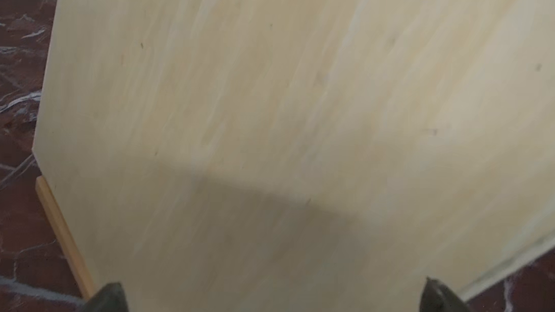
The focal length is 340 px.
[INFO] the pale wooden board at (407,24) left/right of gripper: Right
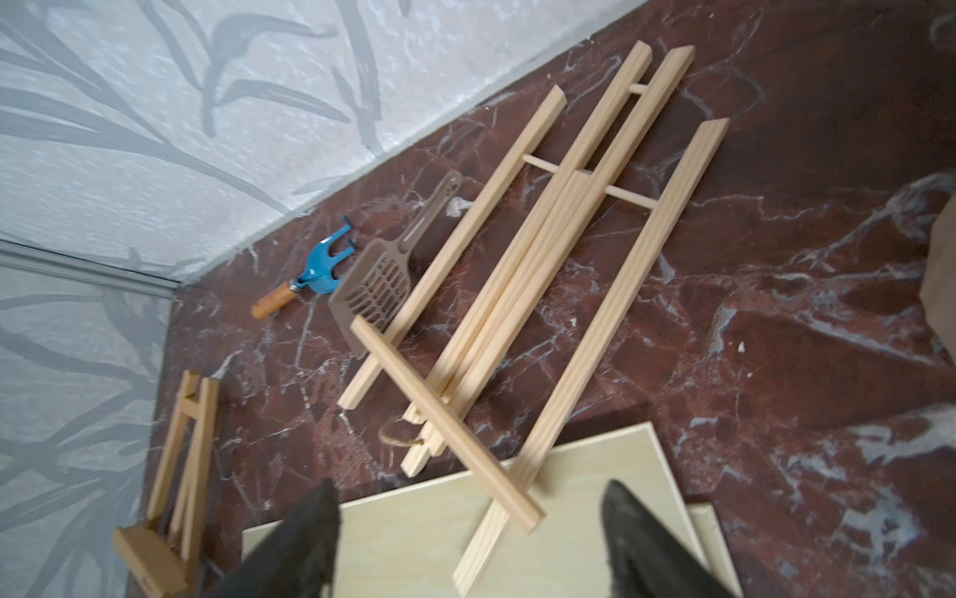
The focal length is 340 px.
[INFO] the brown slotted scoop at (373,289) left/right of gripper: Left
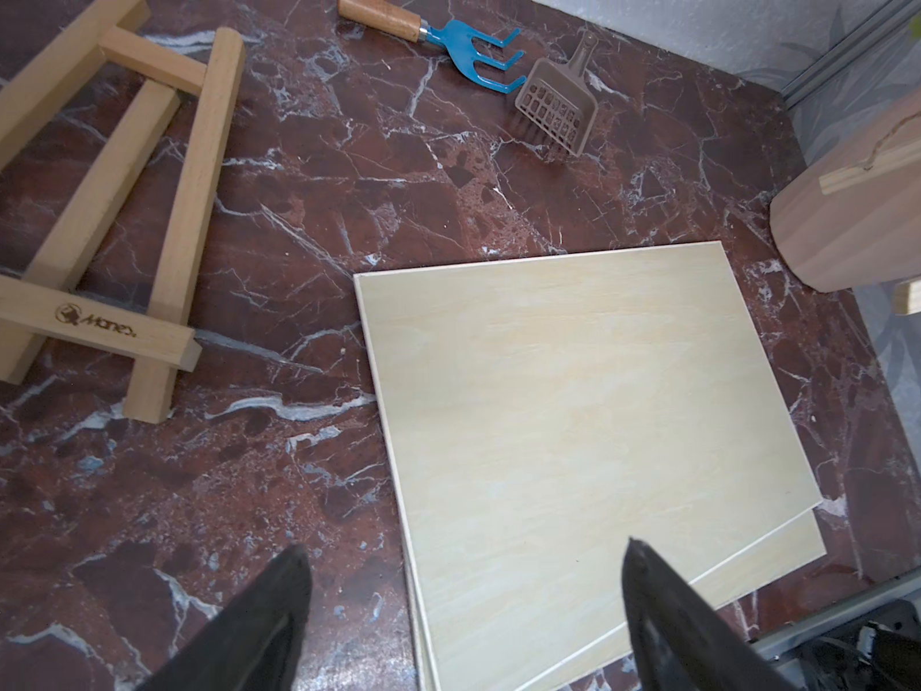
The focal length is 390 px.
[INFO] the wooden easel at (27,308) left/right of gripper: Left
